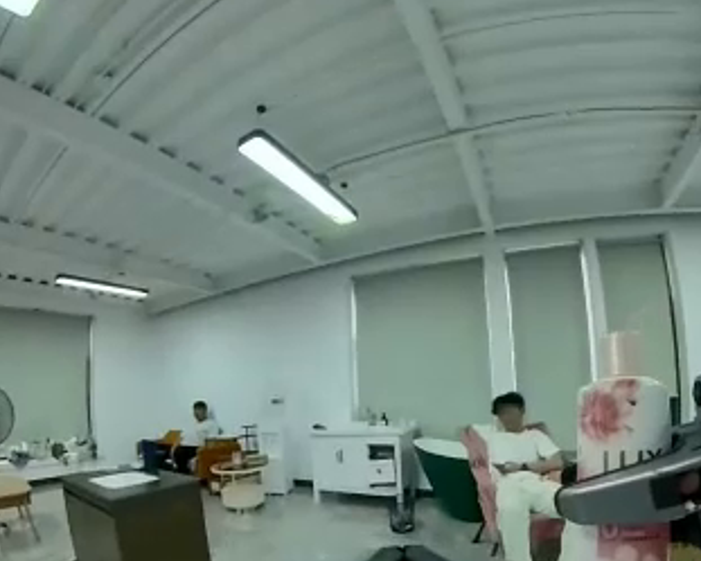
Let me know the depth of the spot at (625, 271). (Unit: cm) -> ~283.1 centimeters
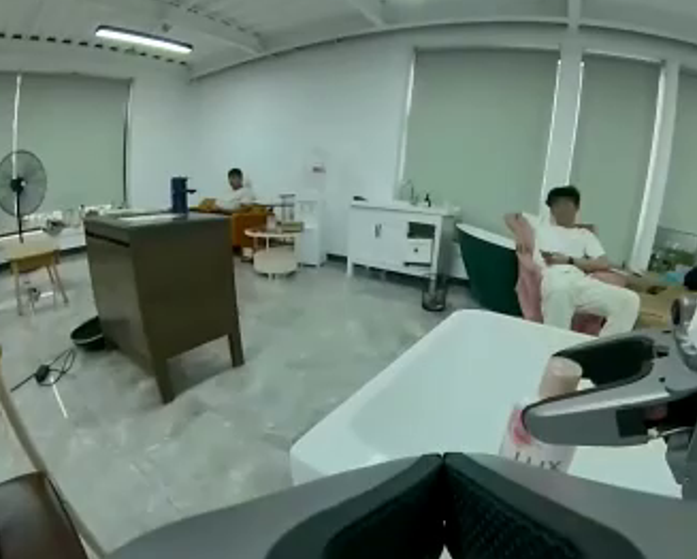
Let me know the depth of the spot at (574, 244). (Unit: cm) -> ~174.6 centimeters
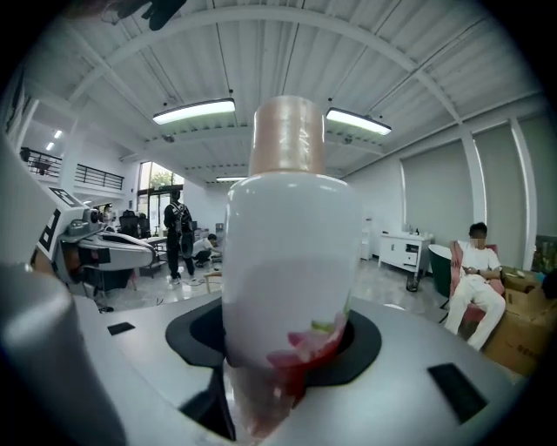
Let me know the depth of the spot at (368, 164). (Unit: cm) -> ~322.5 centimeters
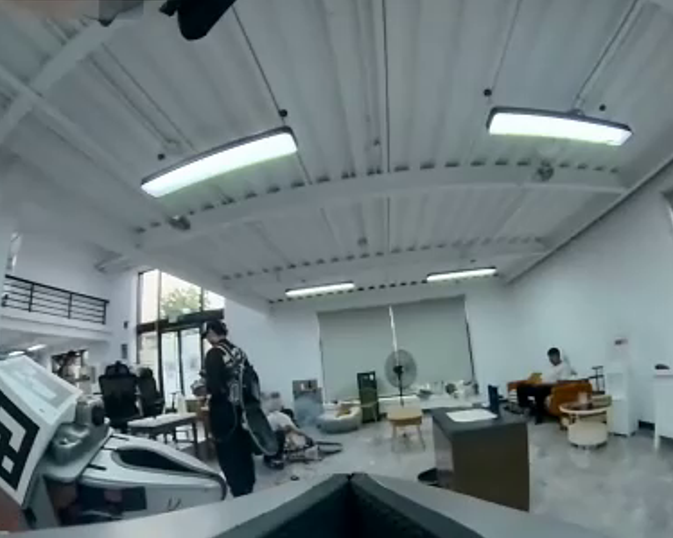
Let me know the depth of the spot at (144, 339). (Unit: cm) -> ~677.9 centimeters
